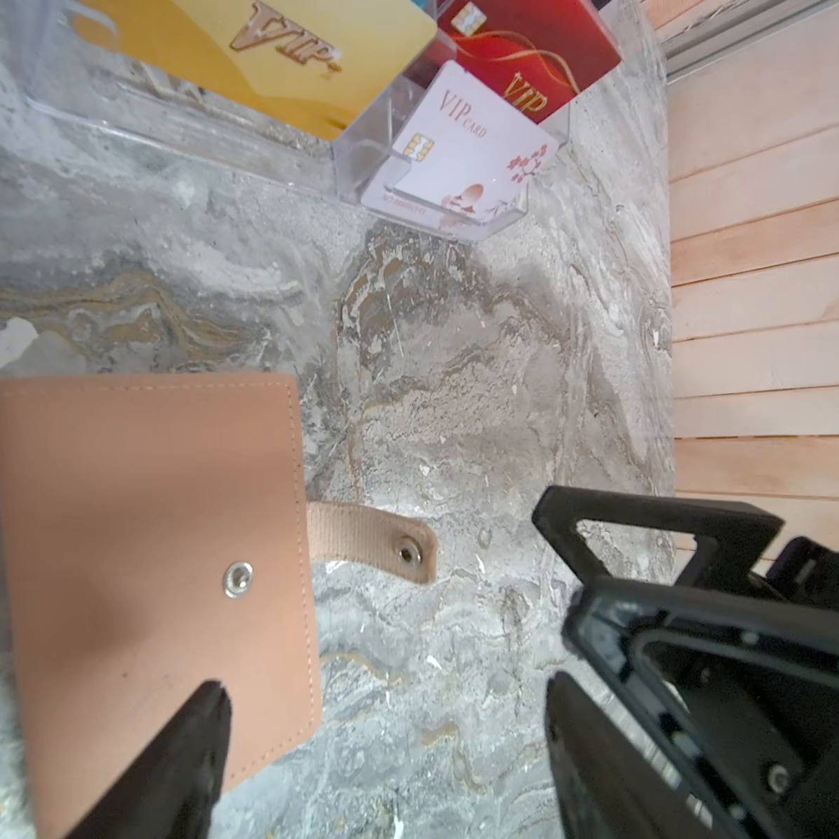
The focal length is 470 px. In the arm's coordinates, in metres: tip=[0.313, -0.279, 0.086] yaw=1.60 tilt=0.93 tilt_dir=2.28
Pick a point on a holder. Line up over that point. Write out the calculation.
Holder: at (155, 567)
Spot straight below the gripper: (235, 637)
Offset right in the image ≈ -0.022 m
Offset up in the image ≈ 0.022 m
Image right, in the arm's axes = (cos(yaw), sin(yaw)) = (cos(1.60), sin(1.60)) = (-0.029, 1.000)
Image up, in the arm's axes = (-sin(yaw), cos(yaw)) = (-1.000, -0.029)
Move = offset right × image right + offset up × image up = -0.022 × (-0.029, 1.000) + 0.022 × (-1.000, -0.029) = (-0.021, -0.023) m
Target = tip + move = (0.313, -0.279) + (-0.021, -0.023) = (0.292, -0.302) m
Length of the move = √((-0.021)² + (-0.023)²) = 0.031 m
Lined up before moving (within 0.02 m)? 0.031 ≥ 0.02, so no
